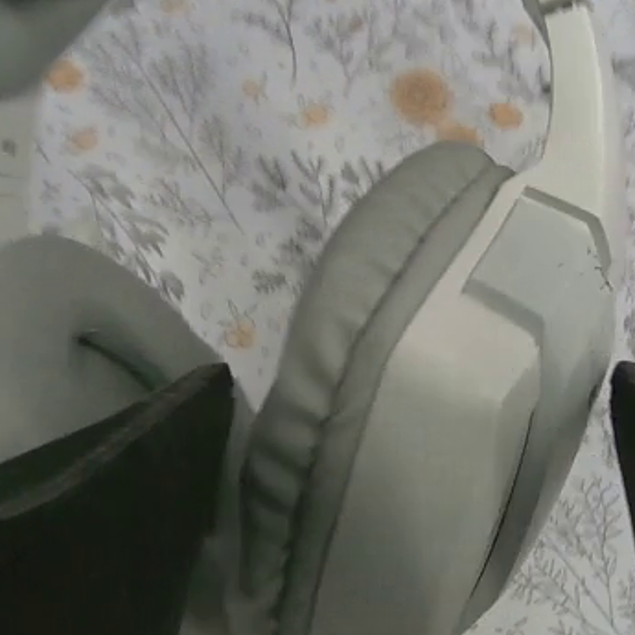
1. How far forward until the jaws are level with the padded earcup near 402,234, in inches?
0.3in
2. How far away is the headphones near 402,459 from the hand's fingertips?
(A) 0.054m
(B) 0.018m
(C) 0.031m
(C)
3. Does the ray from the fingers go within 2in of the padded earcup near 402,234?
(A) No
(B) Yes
(B)
